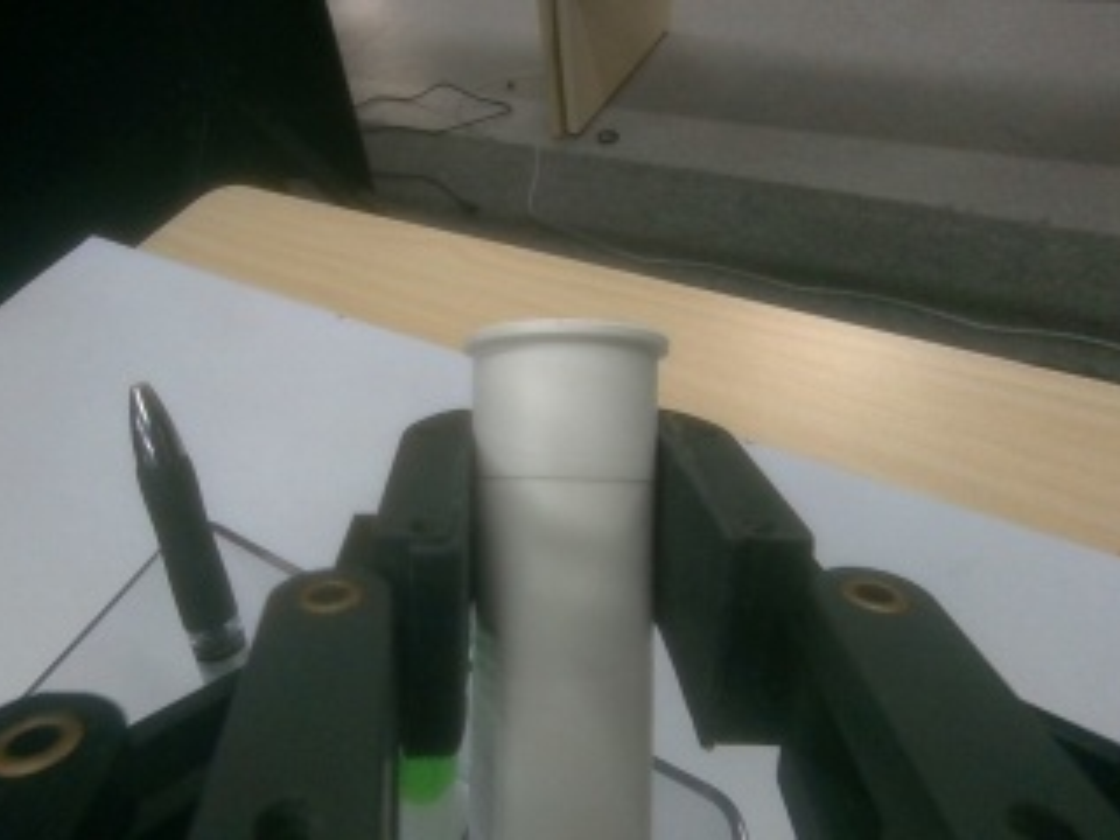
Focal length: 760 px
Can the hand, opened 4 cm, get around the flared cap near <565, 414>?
yes

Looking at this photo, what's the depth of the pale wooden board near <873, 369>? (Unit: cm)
32.7 cm

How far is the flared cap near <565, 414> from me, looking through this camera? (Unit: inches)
3.0 in

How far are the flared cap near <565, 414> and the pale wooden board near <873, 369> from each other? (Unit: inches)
11.7 in

